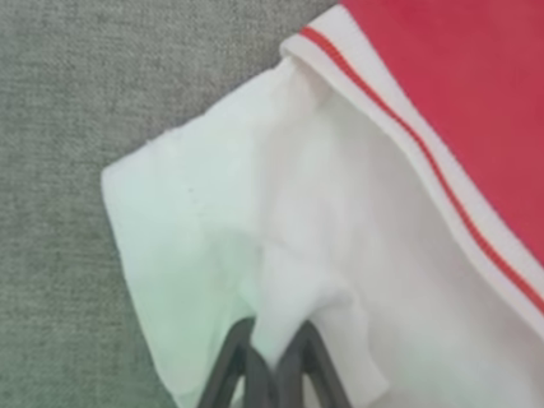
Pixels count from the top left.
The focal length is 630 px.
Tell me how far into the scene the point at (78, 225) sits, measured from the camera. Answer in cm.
12.7 centimeters.
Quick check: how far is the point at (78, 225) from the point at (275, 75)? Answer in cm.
5.0 centimeters.
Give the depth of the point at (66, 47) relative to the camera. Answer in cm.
13.4 centimeters.
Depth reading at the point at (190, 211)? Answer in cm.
11.7 centimeters.
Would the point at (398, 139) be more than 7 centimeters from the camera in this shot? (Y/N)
Y.
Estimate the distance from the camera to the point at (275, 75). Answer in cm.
12.6 centimeters.
